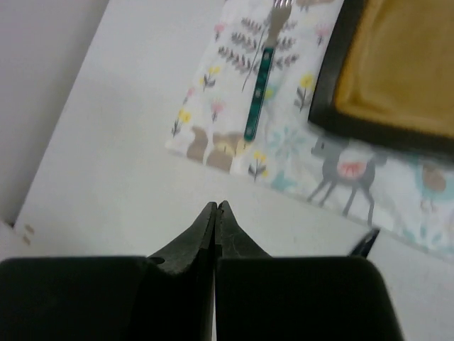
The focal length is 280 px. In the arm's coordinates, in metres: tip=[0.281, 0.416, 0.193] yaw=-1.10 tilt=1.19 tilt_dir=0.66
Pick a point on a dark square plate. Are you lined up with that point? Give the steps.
Dark square plate: pixel (323, 114)
Where the gripper would land if lowered vertically: (292, 228)
Error right in the picture: about 0.046 m
Error up in the picture: about 0.108 m
Picture right, in the arm's axes = (cos(yaw), sin(yaw)) = (cos(-1.10), sin(-1.10)) = (0.454, -0.891)
Picture up, in the arm's axes = (-sin(yaw), cos(yaw)) = (0.891, 0.454)
Move = error right * picture right + error up * picture up = 0.046 * (0.454, -0.891) + 0.108 * (0.891, 0.454) = (0.117, 0.008) m
Target = tip + move = (0.281, 0.416) + (0.117, 0.008) = (0.398, 0.424) m
Length of the move = sqrt(0.117^2 + 0.008^2) = 0.117 m
Lined up (within 0.02 m)? 0.117 >= 0.02, so no
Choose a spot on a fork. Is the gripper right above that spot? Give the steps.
Fork: pixel (281, 11)
Where the gripper would land if lowered vertically: (292, 228)
Error right in the picture: about 0.010 m (as if seen from straight overhead; perspective puts the point's pixel left of the landing spot)
Error up in the picture: about 0.261 m
Picture right, in the arm's axes = (cos(yaw), sin(yaw)) = (cos(-1.10), sin(-1.10)) = (0.454, -0.891)
Picture up, in the arm's axes = (-sin(yaw), cos(yaw)) = (0.891, 0.454)
Move = error right * picture right + error up * picture up = 0.010 * (0.454, -0.891) + 0.261 * (0.891, 0.454) = (0.237, 0.110) m
Target = tip + move = (0.281, 0.416) + (0.237, 0.110) = (0.518, 0.526) m
Length of the move = sqrt(0.237^2 + 0.110^2) = 0.261 m
Lined up (within 0.02 m)? 0.261 >= 0.02, so no
